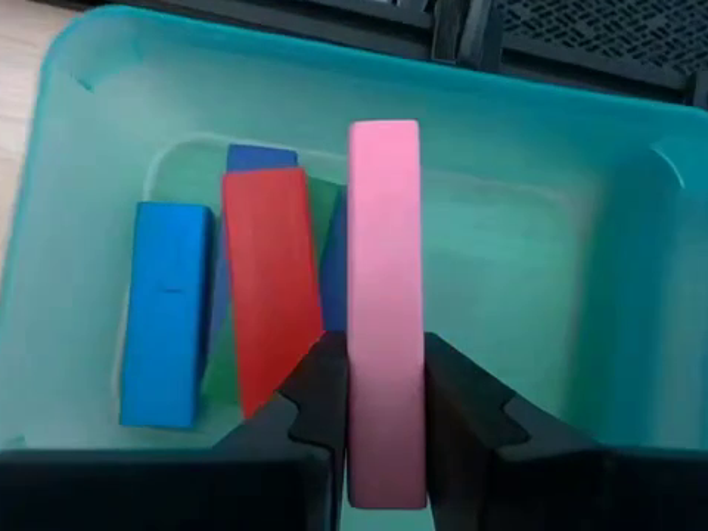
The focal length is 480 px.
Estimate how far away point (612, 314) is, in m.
0.174
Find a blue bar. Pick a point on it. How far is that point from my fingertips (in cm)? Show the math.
Where the fingertips would meet: pixel (381, 349), depth ≈ 10.9 cm
Blue bar: pixel (167, 313), depth ≈ 16.0 cm
Ahead = object depth - fingertip depth = 16.0 - 10.9 = 5.1 cm
Right of the fingertips ≈ -6.7 cm
Down from the fingertips ≈ -0.3 cm
Total distance = √(ahead² + right² + down²) = √(5.1² + (-6.7)² + (-0.3)²) = 8.4 cm
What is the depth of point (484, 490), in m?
0.062
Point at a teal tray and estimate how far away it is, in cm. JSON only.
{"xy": [658, 221], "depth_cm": 15.6}
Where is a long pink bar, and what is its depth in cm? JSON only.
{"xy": [385, 280], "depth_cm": 9.0}
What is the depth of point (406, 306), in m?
0.090
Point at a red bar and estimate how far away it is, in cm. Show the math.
Pixel: (273, 273)
Edges: (231, 286), (317, 277)
Size in the image = √((317 - 231)² + (286 - 277)²) = 86 px
Physical size ≈ 2.5 cm
Distance = focal length · physical size / size in the image = 480 · 2.5 / 86 = 14.0 cm
